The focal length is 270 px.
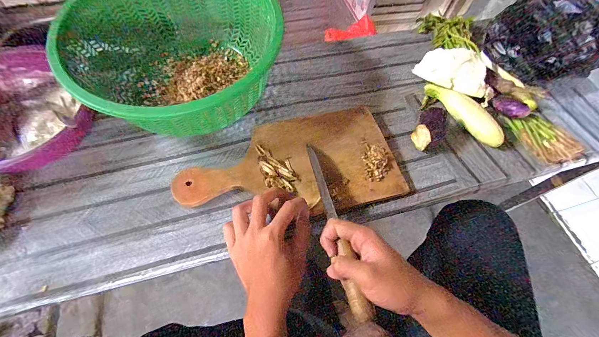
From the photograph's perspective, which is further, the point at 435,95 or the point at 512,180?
the point at 435,95

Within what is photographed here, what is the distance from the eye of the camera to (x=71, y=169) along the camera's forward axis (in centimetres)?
41.7

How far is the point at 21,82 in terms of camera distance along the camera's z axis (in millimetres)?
459

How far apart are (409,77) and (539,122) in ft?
0.778

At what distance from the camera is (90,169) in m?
0.422

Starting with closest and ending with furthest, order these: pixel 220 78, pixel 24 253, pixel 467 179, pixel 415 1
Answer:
pixel 24 253 < pixel 467 179 < pixel 220 78 < pixel 415 1

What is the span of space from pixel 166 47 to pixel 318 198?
1.418 ft

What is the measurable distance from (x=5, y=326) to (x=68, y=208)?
0.939 metres

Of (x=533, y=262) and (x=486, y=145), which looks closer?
(x=486, y=145)

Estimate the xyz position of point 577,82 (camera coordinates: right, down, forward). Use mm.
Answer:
(576, -178, 555)

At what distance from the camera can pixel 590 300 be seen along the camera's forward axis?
106.3 cm

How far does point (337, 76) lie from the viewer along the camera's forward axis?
0.549m

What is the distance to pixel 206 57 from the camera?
51.7cm

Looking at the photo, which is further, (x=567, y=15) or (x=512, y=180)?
(x=567, y=15)

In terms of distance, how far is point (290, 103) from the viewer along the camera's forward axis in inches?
19.95

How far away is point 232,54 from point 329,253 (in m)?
0.429

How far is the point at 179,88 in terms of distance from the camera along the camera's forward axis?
0.475 metres

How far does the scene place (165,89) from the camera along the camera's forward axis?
48.9cm

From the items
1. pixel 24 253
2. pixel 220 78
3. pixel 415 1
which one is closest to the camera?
pixel 24 253

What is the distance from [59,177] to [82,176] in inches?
1.17

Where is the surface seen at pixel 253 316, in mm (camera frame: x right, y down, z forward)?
(-56, 179, 324)

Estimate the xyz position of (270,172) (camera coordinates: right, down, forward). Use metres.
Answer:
(-0.044, 0.006, 0.405)

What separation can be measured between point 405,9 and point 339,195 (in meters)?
1.119
